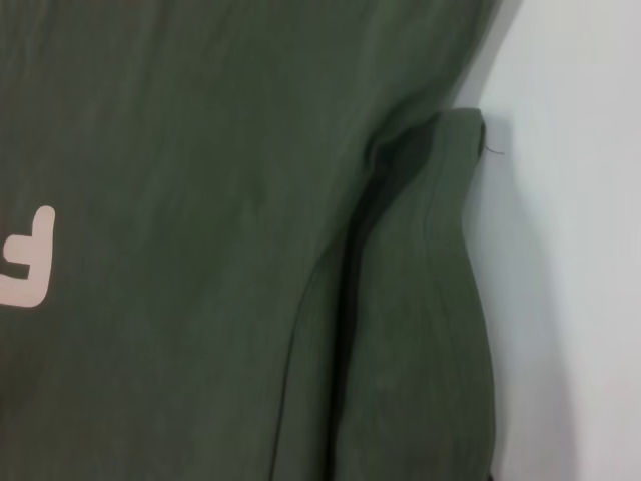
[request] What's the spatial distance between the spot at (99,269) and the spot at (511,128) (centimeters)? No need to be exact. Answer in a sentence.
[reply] The distance from the spot at (99,269) to the spot at (511,128) is 18 cm.
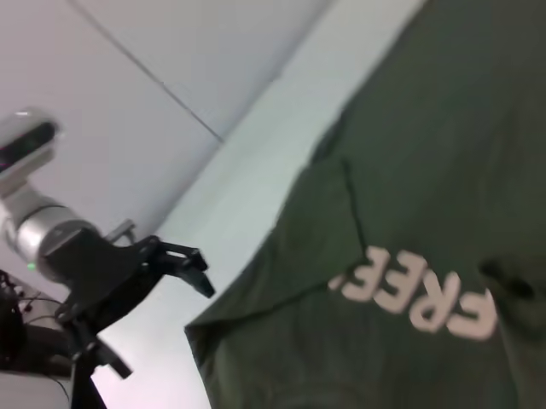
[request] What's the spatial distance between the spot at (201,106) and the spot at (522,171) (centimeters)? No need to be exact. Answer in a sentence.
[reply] The distance from the spot at (201,106) to the spot at (522,171) is 64 cm.
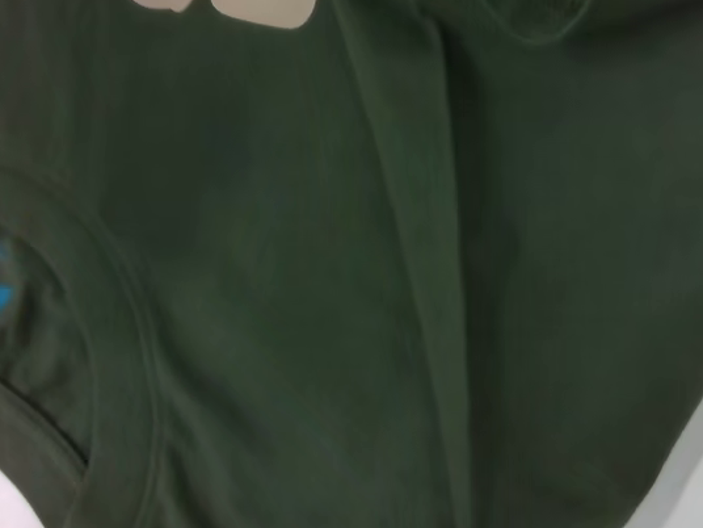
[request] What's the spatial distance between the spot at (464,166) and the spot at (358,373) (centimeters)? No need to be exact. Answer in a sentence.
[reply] The distance from the spot at (464,166) to the spot at (358,373) is 7 cm.
